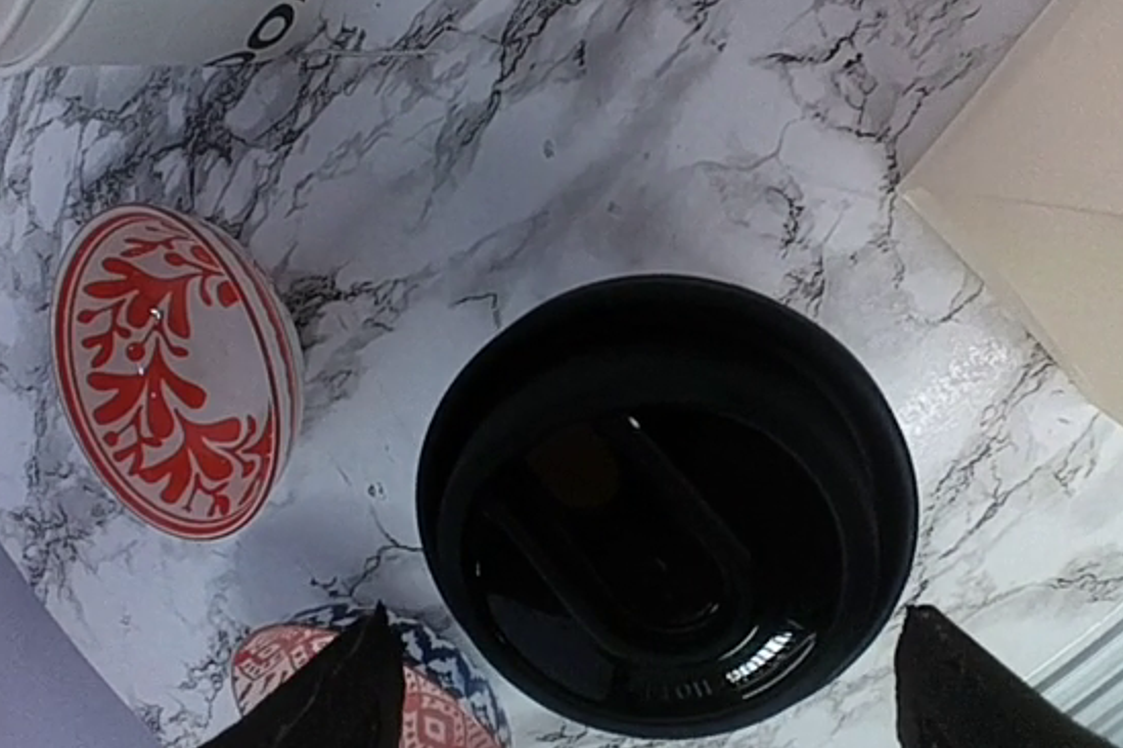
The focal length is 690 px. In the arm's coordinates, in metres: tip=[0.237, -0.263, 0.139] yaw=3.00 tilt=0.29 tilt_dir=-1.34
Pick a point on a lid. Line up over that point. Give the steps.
Lid: pixel (671, 507)
Spot straight below the gripper: (655, 612)
Offset right in the image ≈ 0.003 m
Offset up in the image ≈ 0.020 m
Image right, in the arm's axes = (cos(yaw), sin(yaw)) = (cos(3.00), sin(3.00)) = (-0.990, 0.141)
Image up, in the arm's axes = (-sin(yaw), cos(yaw)) = (-0.141, -0.990)
Move = offset right × image right + offset up × image up = 0.003 × (-0.990, 0.141) + 0.020 × (-0.141, -0.990) = (-0.006, -0.019) m
Goal = tip + move = (0.237, -0.263) + (-0.006, -0.019) = (0.231, -0.282) m
Distance to move = √((-0.006)² + (-0.019)²) = 0.01992 m
Lined up already (within 0.02 m)? 0.01992 < 0.02, so yes
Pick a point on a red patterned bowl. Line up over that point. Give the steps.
Red patterned bowl: pixel (174, 354)
Spot straight below the gripper: (655, 612)
Offset right in the image ≈ -0.199 m
Offset up in the image ≈ 0.013 m
Image right, in the arm's axes = (cos(yaw), sin(yaw)) = (cos(3.00), sin(3.00)) = (-0.990, 0.141)
Image up, in the arm's axes = (-sin(yaw), cos(yaw)) = (-0.141, -0.990)
Move = offset right × image right + offset up × image up = -0.199 × (-0.990, 0.141) + 0.013 × (-0.141, -0.990) = (0.195, -0.041) m
Goal = tip + move = (0.237, -0.263) + (0.195, -0.041) = (0.432, -0.304) m
Distance to move = √(0.195² + (-0.041)²) = 0.199 m
Lined up already (within 0.02 m)? 0.199 ≥ 0.02, so no
